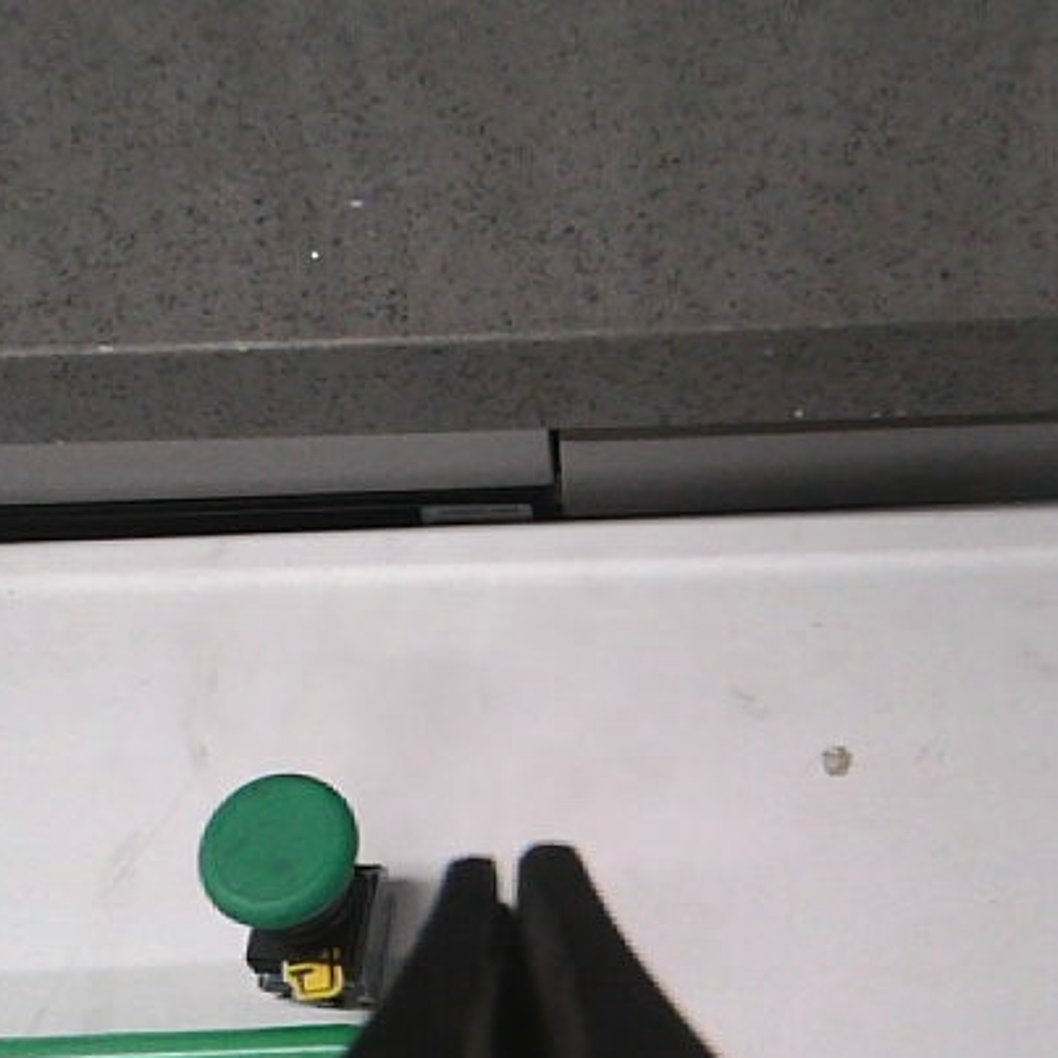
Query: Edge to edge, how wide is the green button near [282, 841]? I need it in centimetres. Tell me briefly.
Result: In reality, the green button near [282, 841] is 3.6 centimetres wide.
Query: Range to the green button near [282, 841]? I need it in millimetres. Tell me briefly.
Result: The distance from the camera to the green button near [282, 841] is 304 millimetres.
